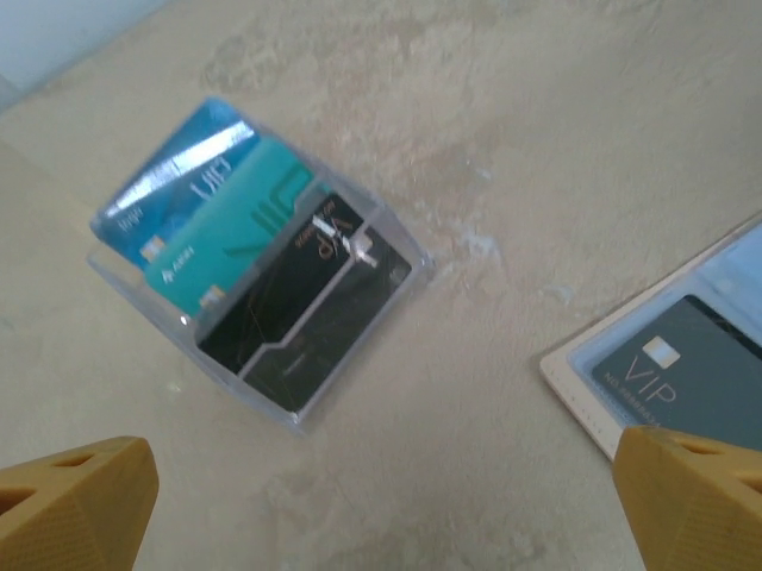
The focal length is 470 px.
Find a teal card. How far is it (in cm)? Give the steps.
Location: (244, 201)
Opposite edges: (167, 300), (297, 157)
Apparent size = sqrt((297 - 167)^2 + (300 - 157)^2) = 193 px
True size ≈ 8.8 cm
Depth = focal length * true size / apparent size = 470 * 8.8 / 193 = 21.4 cm
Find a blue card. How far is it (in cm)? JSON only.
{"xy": [179, 161], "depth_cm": 21.8}
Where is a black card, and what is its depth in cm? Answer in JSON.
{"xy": [298, 297], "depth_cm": 20.0}
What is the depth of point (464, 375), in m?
0.206
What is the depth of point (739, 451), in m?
0.078
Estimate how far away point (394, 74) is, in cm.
30.2
